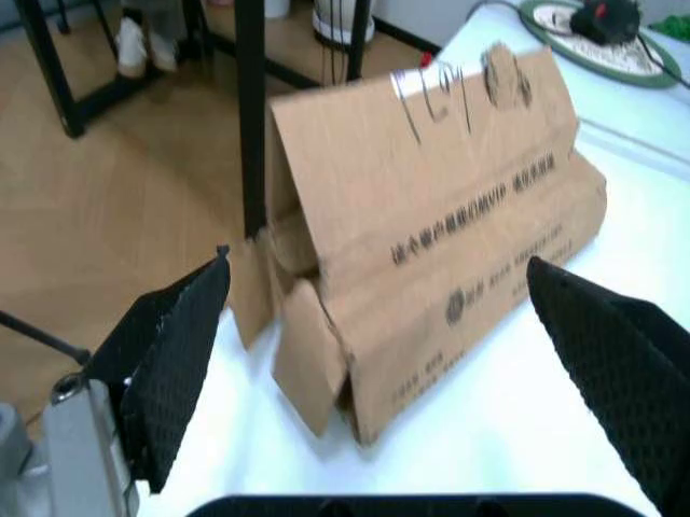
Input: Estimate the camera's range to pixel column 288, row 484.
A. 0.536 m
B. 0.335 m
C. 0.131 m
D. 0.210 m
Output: C.
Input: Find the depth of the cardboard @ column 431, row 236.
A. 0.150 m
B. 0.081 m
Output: A.
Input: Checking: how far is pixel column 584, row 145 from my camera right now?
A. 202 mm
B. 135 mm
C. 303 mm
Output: C.
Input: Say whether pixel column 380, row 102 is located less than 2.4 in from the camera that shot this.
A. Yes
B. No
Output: B.
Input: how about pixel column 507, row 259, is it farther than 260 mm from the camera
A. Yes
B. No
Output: B.
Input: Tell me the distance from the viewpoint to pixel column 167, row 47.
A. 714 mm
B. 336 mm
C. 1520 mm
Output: C.
